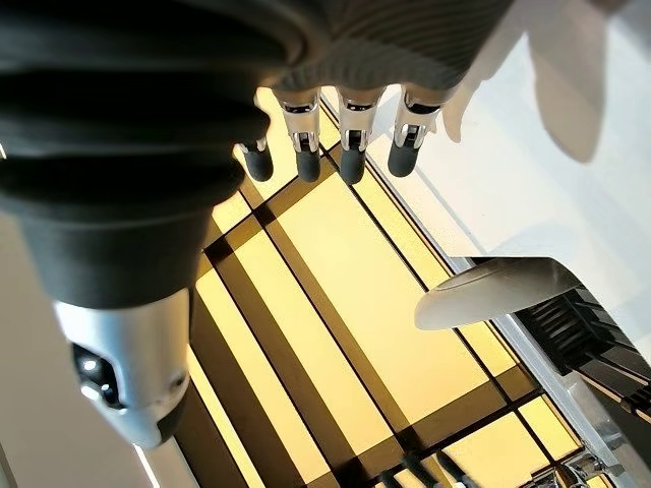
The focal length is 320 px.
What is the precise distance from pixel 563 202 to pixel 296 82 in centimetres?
12.1

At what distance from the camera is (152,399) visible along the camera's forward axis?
0.075 meters

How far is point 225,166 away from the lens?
6.1 centimetres

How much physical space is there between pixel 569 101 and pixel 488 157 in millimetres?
66

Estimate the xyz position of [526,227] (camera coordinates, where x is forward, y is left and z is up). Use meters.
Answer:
(0.174, -0.116, 0.017)

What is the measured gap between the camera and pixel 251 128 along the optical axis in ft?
0.202

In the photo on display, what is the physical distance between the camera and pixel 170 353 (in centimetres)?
7.2

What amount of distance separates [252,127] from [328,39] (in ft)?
0.075

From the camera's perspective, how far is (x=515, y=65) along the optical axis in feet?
0.354

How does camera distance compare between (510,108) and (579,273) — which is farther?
(579,273)

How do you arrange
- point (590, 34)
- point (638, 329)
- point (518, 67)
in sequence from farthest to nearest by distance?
1. point (638, 329)
2. point (518, 67)
3. point (590, 34)

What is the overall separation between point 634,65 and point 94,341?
137 mm

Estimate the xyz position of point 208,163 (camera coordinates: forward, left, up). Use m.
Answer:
(0.058, 0.018, 0.017)

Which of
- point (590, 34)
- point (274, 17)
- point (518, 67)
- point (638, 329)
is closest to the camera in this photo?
point (274, 17)

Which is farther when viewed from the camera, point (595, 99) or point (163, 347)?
point (595, 99)

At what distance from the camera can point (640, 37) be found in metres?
0.070

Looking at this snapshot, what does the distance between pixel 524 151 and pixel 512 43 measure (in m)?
0.047

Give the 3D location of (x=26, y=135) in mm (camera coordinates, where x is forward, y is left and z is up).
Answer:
(45, 39, 17)

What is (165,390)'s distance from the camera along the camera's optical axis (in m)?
0.076

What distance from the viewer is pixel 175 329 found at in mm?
71

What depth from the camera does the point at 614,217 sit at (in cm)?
11.3

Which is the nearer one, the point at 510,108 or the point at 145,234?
the point at 145,234

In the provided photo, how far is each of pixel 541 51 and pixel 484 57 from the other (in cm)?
2.6
